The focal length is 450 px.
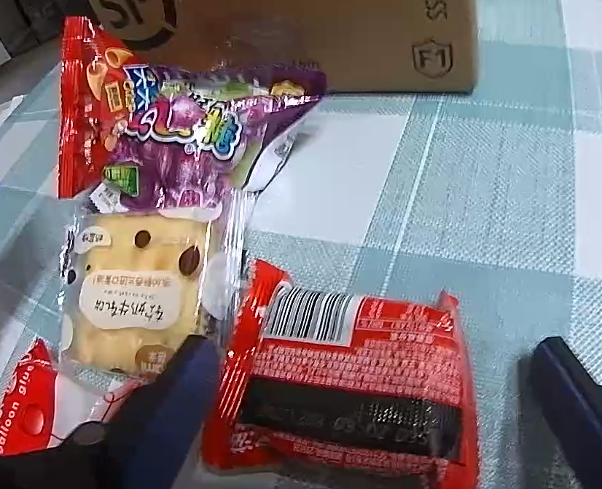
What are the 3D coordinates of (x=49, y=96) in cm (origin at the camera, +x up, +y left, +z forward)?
(15.0, 27.3, 40.4)

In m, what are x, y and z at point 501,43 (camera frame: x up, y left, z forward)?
(0.120, -0.115, 0.227)

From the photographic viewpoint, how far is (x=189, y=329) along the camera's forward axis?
0.485 feet

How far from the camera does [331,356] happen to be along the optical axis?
0.118 meters

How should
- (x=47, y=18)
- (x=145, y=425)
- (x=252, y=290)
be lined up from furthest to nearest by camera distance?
(x=47, y=18) → (x=252, y=290) → (x=145, y=425)

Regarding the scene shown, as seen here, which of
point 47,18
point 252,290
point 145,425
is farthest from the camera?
point 47,18

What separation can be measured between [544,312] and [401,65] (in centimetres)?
13.6

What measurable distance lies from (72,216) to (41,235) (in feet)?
0.089

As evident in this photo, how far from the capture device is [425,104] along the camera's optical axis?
210 millimetres

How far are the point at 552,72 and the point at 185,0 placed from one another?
0.200 metres

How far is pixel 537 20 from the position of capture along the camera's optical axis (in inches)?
9.20

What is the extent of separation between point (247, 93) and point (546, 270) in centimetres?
15.1

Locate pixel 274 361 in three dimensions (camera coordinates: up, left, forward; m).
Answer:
(-0.033, 0.008, 0.124)

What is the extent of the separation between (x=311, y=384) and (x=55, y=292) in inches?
6.62

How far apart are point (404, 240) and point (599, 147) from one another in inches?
3.93

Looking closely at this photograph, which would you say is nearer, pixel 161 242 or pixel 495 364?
pixel 495 364

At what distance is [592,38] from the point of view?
0.209 meters

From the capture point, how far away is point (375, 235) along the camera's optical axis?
0.567ft

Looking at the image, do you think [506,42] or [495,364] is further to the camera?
[506,42]

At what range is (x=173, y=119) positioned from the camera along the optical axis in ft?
0.649

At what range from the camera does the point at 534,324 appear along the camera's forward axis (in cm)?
13.1

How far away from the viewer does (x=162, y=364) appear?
0.478 feet
